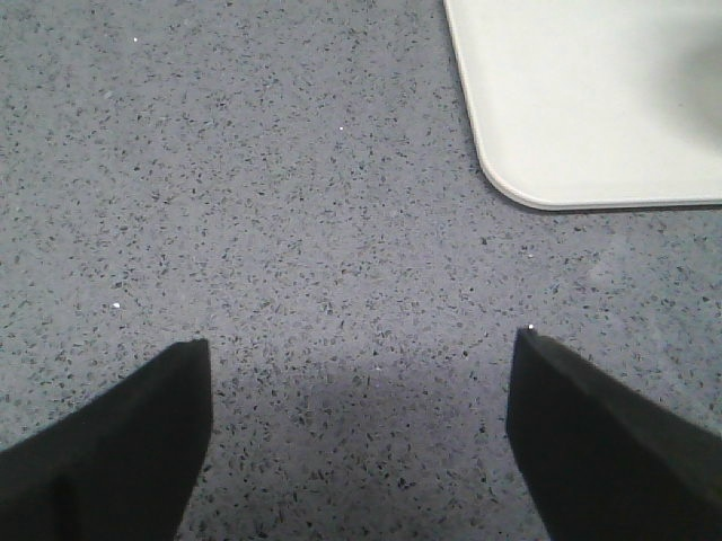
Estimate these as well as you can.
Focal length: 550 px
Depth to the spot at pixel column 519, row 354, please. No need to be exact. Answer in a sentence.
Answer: That's 11 cm.
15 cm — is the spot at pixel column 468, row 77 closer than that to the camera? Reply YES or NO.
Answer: NO
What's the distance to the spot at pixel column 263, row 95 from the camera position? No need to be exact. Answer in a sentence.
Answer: I'd estimate 31 cm.
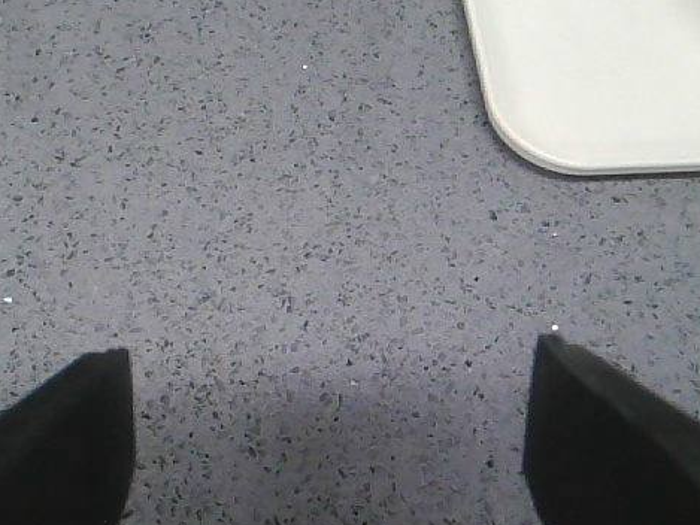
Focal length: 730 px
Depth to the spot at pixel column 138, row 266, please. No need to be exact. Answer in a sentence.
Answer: That's 26 cm.
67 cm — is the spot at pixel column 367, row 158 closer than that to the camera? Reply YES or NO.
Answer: YES
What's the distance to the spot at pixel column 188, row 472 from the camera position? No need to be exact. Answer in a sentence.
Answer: I'd estimate 23 cm.
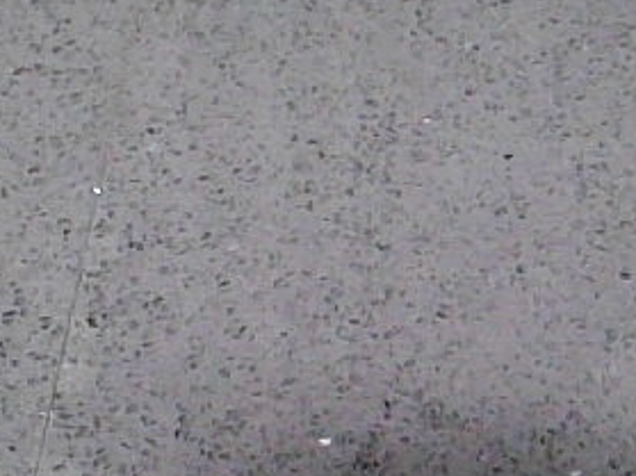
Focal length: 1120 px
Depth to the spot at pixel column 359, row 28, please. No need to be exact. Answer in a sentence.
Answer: That's 35 cm.
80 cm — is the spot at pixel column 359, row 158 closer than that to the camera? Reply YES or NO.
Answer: YES
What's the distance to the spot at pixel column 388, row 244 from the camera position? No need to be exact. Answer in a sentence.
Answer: I'd estimate 32 cm.
